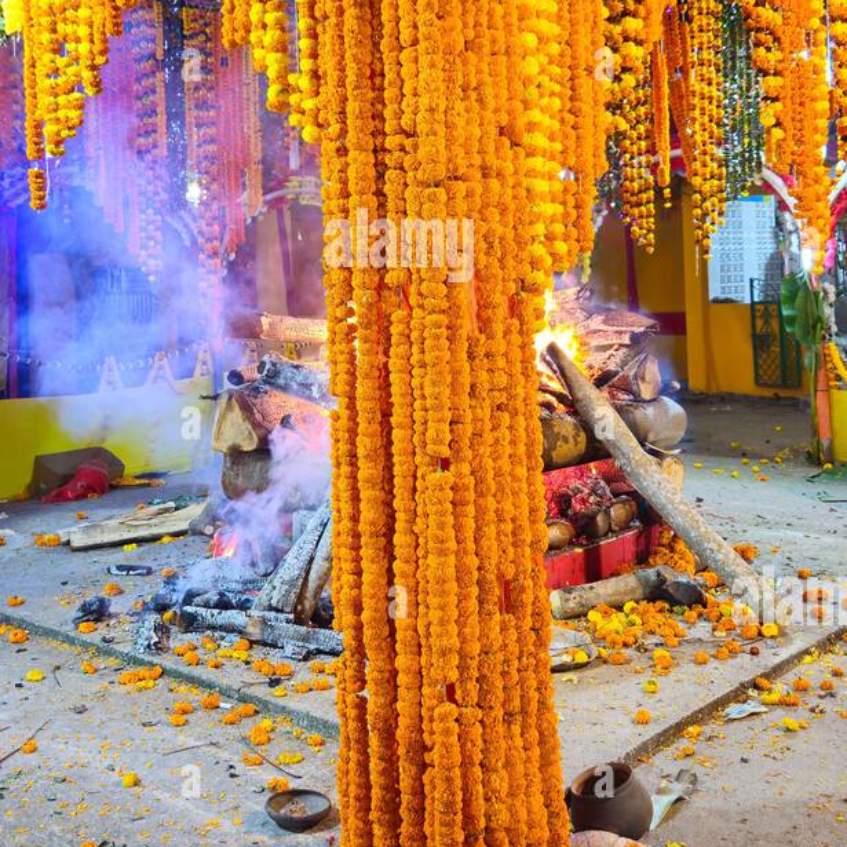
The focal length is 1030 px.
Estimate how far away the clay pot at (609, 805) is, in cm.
397.9
